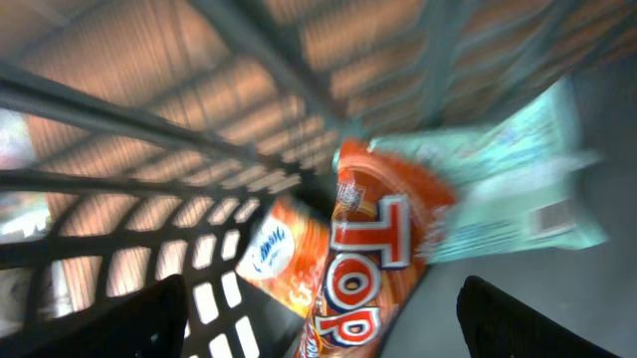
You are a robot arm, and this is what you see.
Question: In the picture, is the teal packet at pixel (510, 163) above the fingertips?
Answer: yes

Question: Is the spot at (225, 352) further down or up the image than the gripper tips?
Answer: down

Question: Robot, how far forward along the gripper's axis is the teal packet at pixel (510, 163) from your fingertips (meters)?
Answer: approximately 0.07 m

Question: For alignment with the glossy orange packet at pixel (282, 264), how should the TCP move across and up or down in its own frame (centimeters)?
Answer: left 2 cm, then down 5 cm

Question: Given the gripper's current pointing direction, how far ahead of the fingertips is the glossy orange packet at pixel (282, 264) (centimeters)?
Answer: approximately 7 cm

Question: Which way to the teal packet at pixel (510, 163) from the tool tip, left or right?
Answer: right

